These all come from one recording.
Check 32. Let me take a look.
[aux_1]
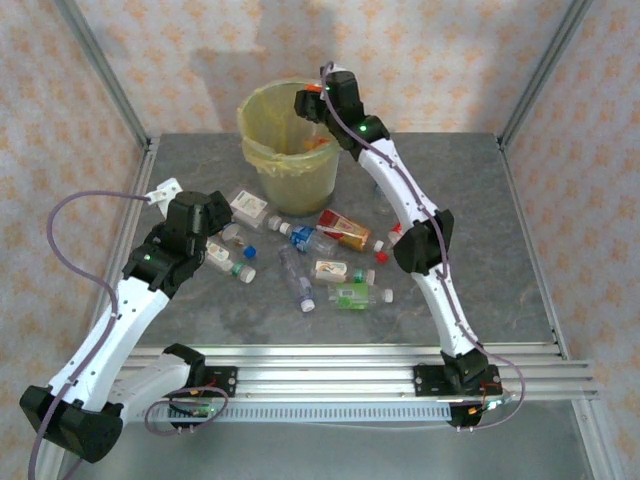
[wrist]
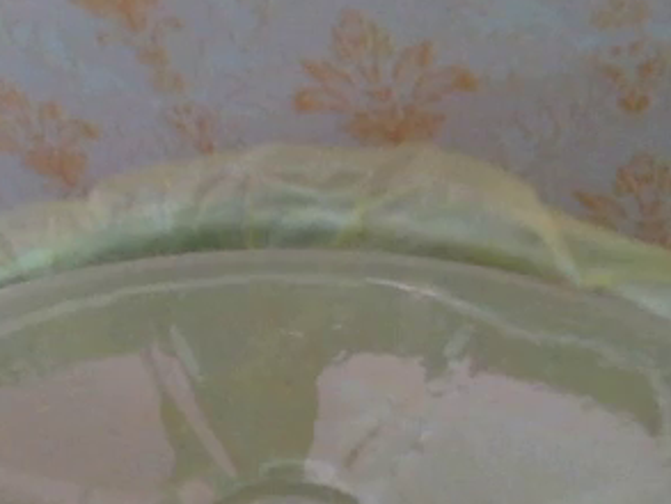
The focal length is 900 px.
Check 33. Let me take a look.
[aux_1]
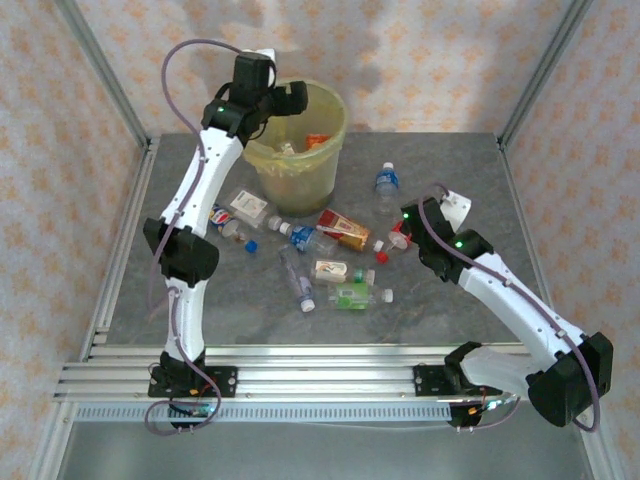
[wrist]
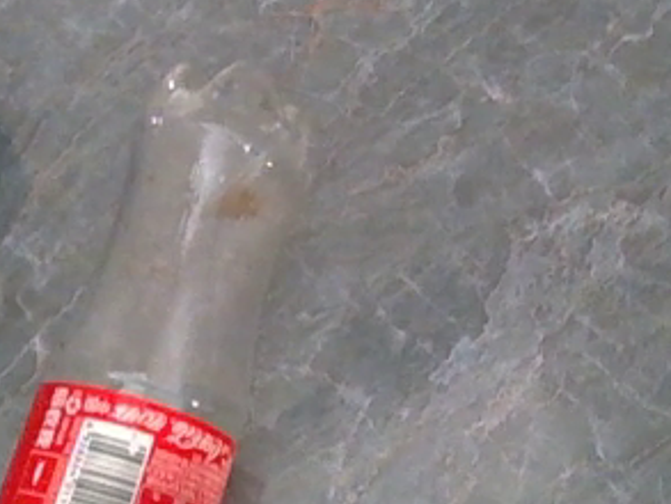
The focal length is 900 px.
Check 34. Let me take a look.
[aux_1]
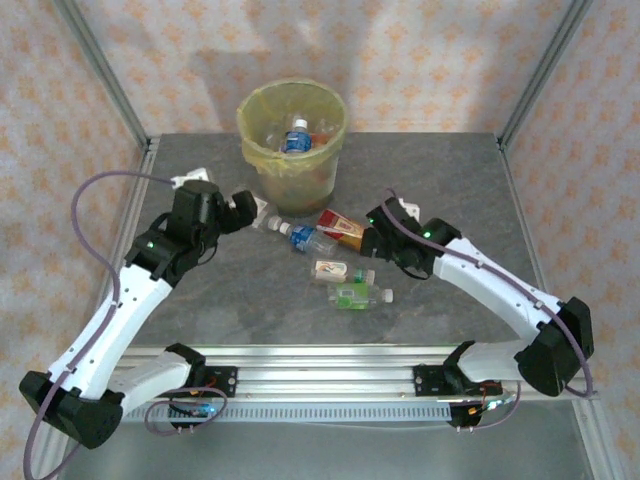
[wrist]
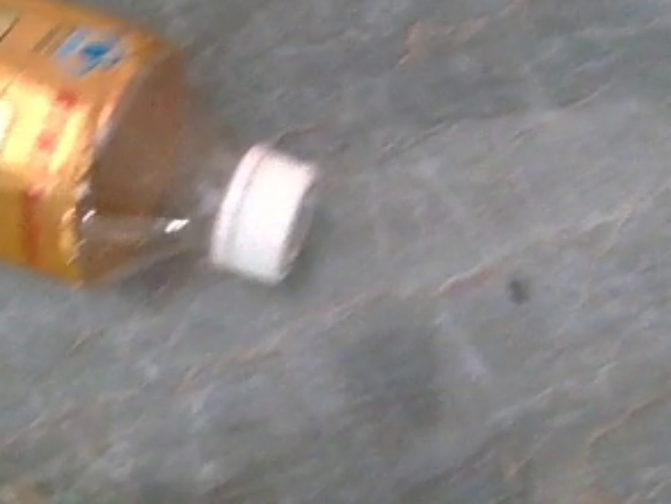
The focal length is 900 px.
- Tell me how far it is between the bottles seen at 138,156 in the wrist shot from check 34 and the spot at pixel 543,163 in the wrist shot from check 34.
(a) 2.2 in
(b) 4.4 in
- (b) 4.4 in
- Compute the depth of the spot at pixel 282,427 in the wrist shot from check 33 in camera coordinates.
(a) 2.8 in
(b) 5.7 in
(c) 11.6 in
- (c) 11.6 in
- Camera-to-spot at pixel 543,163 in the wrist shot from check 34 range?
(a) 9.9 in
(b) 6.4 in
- (a) 9.9 in
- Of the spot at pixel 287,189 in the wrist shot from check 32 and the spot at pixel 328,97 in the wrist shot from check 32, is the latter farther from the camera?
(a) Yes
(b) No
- (a) Yes
